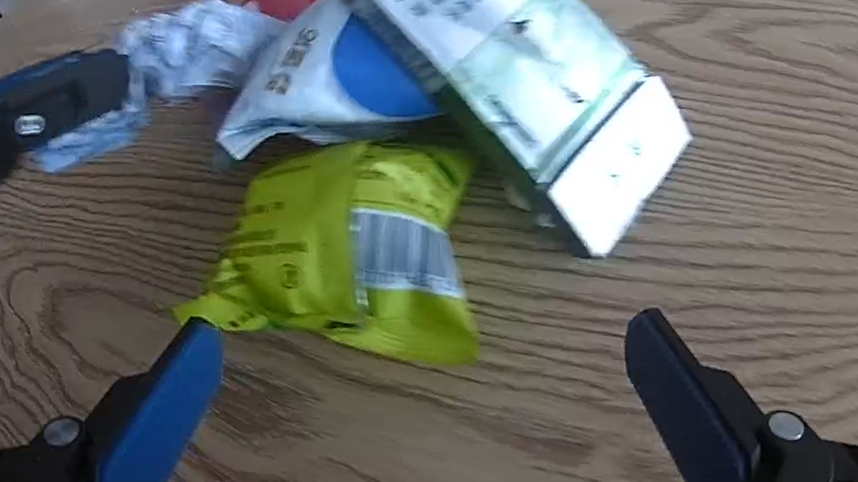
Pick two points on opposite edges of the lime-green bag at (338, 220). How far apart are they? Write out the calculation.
True size ~ 4.9 cm
Opposite edges: (325, 336), (348, 144)
Size in the image = sqrt((348 - 325)**2 + (336 - 144)**2) = 193 px
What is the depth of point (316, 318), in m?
0.120
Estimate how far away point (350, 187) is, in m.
0.124
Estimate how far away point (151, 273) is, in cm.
18.8
